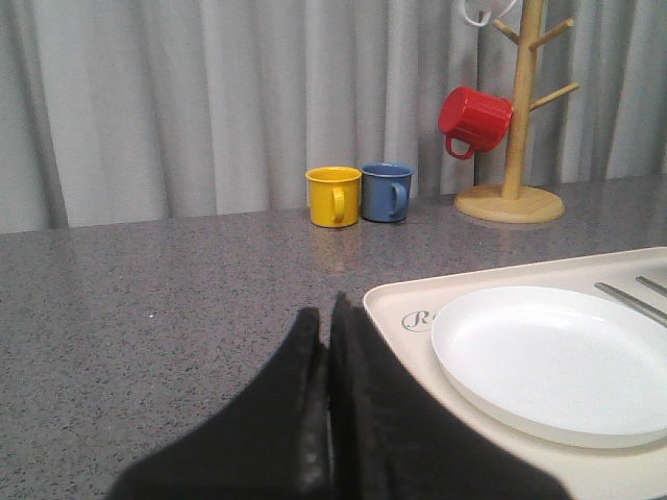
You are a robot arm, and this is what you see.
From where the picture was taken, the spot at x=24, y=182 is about 26.9in away.
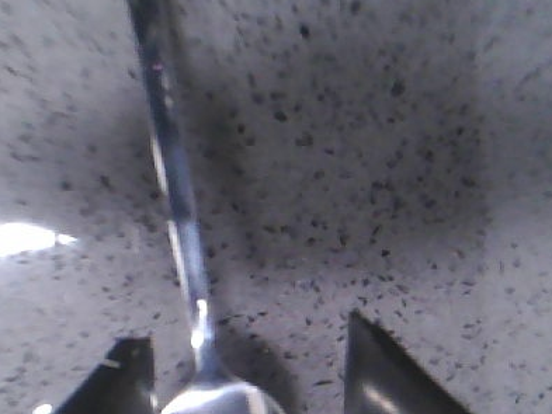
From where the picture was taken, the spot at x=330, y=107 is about 6.6in away.
